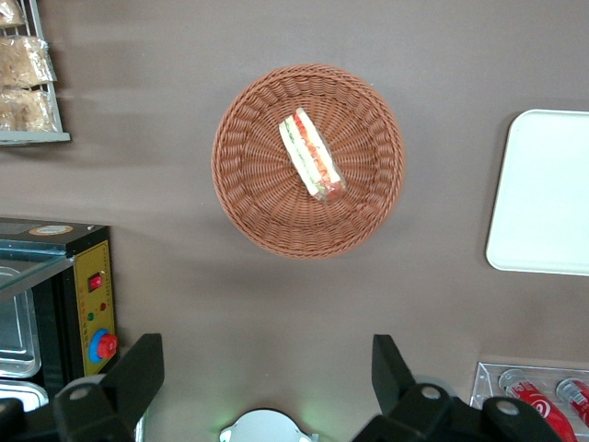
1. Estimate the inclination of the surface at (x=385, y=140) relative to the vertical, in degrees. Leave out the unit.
26
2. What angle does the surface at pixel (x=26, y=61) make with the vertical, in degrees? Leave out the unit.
78
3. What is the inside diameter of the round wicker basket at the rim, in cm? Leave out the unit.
27.5
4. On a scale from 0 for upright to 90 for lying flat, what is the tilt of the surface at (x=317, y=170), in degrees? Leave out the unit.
55
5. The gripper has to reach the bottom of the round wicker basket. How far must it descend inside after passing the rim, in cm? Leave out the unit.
4.8
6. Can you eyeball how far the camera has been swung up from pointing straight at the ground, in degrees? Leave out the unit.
14
